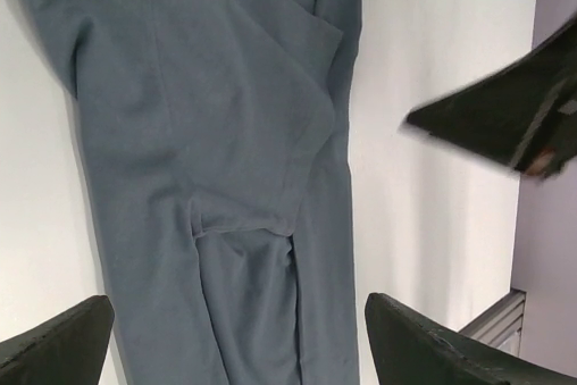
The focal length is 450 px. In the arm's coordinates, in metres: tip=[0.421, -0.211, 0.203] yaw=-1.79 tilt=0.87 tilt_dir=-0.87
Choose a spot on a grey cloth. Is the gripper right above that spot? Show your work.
Grey cloth: at (208, 83)
Where the gripper would land: (75, 222)
Error right in the image ≈ 0.100 m
Error up in the image ≈ 0.093 m
Image right, in the arm's axes = (cos(yaw), sin(yaw)) = (cos(-1.79), sin(-1.79)) = (-0.217, -0.976)
Image up, in the arm's axes = (-sin(yaw), cos(yaw)) = (0.976, -0.217)
Move = error right * image right + error up * image up = 0.100 * (-0.217, -0.976) + 0.093 * (0.976, -0.217) = (0.069, -0.118) m
Goal = tip + move = (0.421, -0.211) + (0.069, -0.118) = (0.490, -0.329) m
Distance to move = sqrt(0.069^2 + (-0.118)^2) = 0.137 m
Lined up (within 0.02 m)? 0.137 >= 0.02, so no
